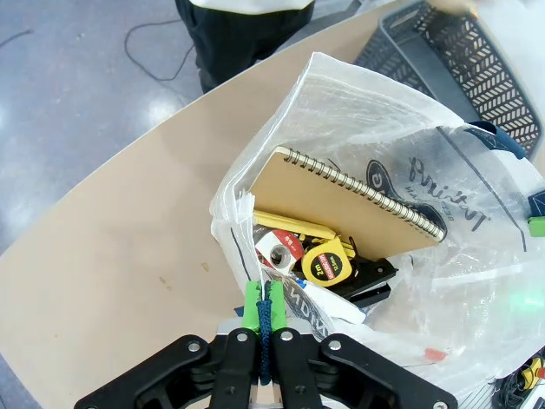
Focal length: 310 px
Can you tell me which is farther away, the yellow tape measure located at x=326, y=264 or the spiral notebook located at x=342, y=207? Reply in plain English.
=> The yellow tape measure lies farther out.
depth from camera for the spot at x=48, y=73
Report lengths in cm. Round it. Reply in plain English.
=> About 116 cm from the camera.
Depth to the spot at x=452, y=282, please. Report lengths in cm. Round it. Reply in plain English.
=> It's 31 cm away.
